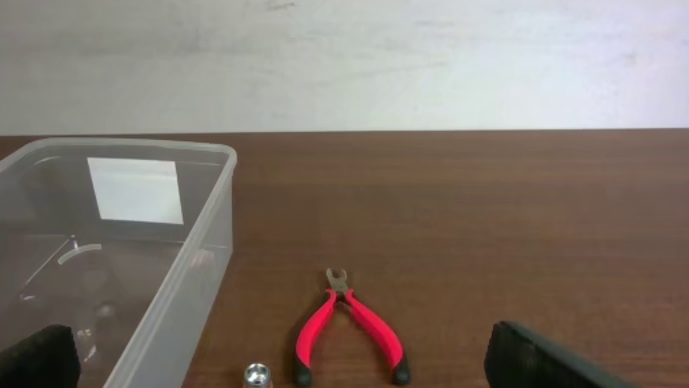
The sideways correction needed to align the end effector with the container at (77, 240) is 0.200 metres to the left.
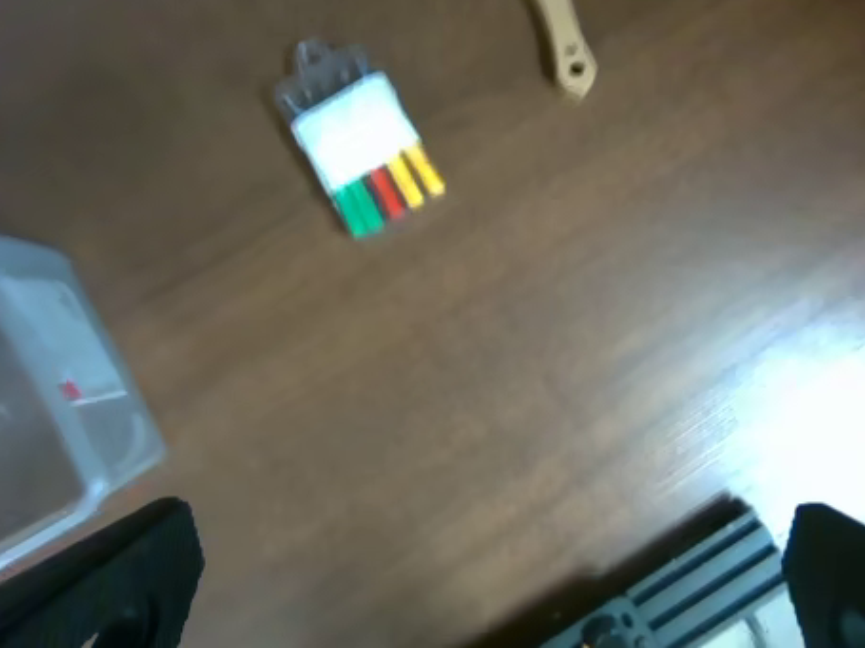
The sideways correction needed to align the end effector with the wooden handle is 0.047 metres to the right.
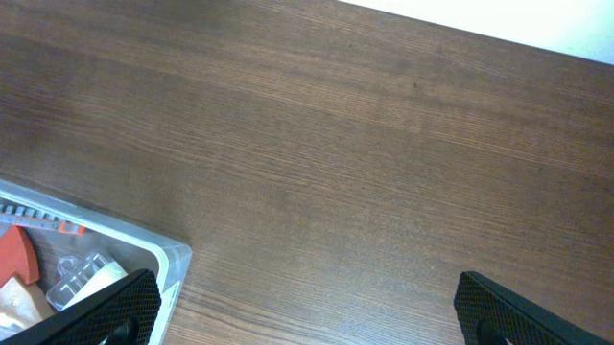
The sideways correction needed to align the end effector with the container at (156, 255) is 0.127 metres to the left.
